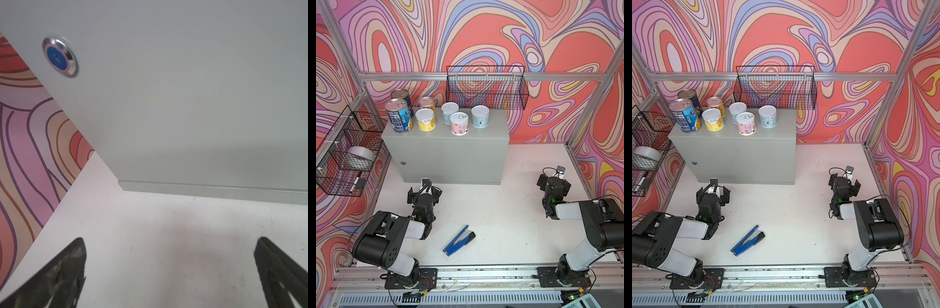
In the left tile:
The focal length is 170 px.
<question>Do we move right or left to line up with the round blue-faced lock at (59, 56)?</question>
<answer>left</answer>
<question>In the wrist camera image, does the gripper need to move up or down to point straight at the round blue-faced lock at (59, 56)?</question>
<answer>up</answer>
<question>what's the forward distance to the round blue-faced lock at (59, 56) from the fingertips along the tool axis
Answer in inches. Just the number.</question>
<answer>3.4</answer>
